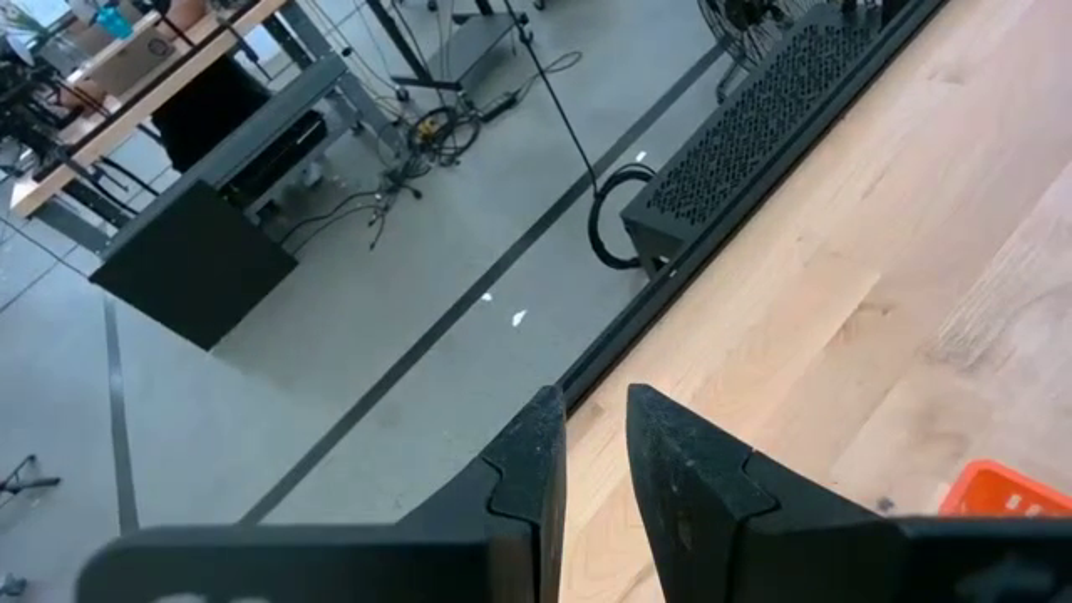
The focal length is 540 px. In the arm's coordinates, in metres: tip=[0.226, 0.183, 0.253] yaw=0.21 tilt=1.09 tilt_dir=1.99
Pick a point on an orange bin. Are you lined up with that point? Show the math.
Orange bin: at (995, 493)
Spot straight below the gripper: below the picture
Offset right in the picture ~ 0.129 m
Offset up in the picture ~ 0.038 m
Picture right, in the arm's axes = (cos(yaw), sin(yaw)) = (cos(0.21), sin(0.21)) = (0.978, 0.208)
Picture up, in the arm's axes = (-sin(yaw), cos(yaw)) = (-0.208, 0.978)
Move = offset right * picture right + offset up * picture up = 0.129 * (0.978, 0.208) + 0.038 * (-0.208, 0.978) = (0.118, 0.064) m
Goal = tip + move = (0.226, 0.183) + (0.118, 0.064) = (0.344, 0.247) m
Length of the move = sqrt(0.118**2 + 0.064**2) = 0.134 m
Lined up (within 0.02 m)? 0.134 >= 0.02, so no
